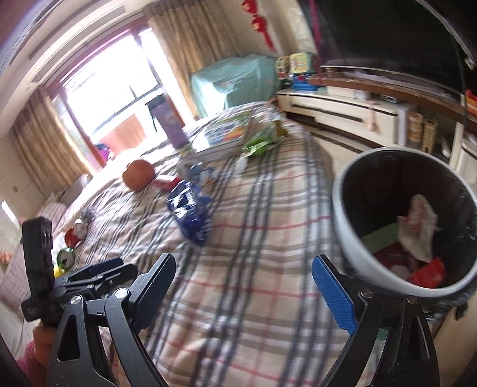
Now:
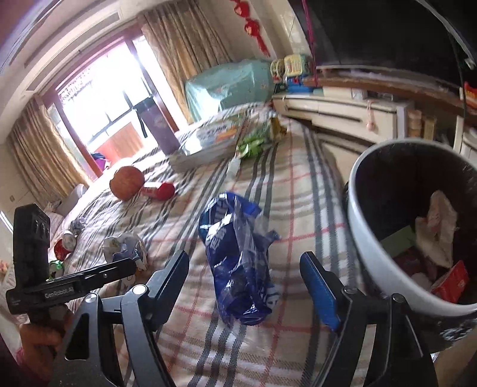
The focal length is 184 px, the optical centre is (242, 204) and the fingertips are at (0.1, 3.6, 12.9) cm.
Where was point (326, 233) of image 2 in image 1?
[315, 223]
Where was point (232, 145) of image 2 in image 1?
[239, 144]
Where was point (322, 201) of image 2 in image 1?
[314, 197]
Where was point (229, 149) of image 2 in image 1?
[237, 148]
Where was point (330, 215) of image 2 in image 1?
[320, 209]
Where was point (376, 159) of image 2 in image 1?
[364, 164]
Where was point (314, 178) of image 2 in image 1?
[309, 178]
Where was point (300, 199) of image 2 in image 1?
[296, 195]
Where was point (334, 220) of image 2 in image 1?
[323, 213]
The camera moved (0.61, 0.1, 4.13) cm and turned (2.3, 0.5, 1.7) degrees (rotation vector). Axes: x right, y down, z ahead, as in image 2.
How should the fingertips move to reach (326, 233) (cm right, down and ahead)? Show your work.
In image 1: (315, 223)
Lens distortion: too large to triangulate
Depth ≈ 13.6 cm
Right of the camera ≈ 6.8 cm
Down from the camera ≈ 2.3 cm
Offset = (right, down, depth) - fingertips = (6.8, 2.3, 13.6) - (0.1, 3.6, 12.9) = (6.7, -1.3, 0.7) cm
Between the fingers? no
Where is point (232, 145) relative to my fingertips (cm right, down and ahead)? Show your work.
In image 1: (239, 144)
Lens distortion: small
Without the rotation = (239, 144) rotated by (-2.3, -0.5, -1.7) degrees = (236, 152)
Shift in y = 152 - 145 = 7 px, too small to triangulate
Depth ≈ 32.1 cm
Right of the camera ≈ -1.9 cm
Down from the camera ≈ -10.8 cm
Offset = (right, down, depth) - fingertips = (-1.9, -10.8, 32.1) - (0.1, 3.6, 12.9) = (-2.0, -14.4, 19.2) cm
Between the fingers? no
